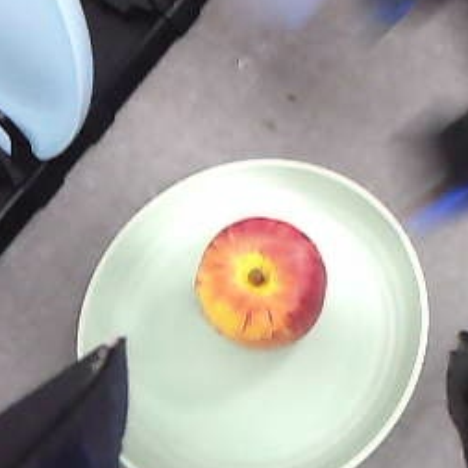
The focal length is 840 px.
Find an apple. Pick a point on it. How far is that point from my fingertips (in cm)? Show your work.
Where the fingertips would meet: at (290, 363), depth ~ 13.3 cm
Apple: at (263, 274), depth ~ 45.0 cm
Ahead = object depth - fingertip depth = 45.0 - 13.3 = 31.7 cm
Right of the fingertips ~ -1.5 cm
Down from the fingertips ~ 1.7 cm
Straight-line distance = sqrt(ahead**2 + right**2 + down**2) = sqrt(31.7**2 + (-1.5)**2 + 1.7**2) = 31.8 cm
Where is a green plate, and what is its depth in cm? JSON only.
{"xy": [237, 428], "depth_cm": 46.4}
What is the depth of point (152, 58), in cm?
58.8
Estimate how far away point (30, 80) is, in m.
0.54
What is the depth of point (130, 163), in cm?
56.1
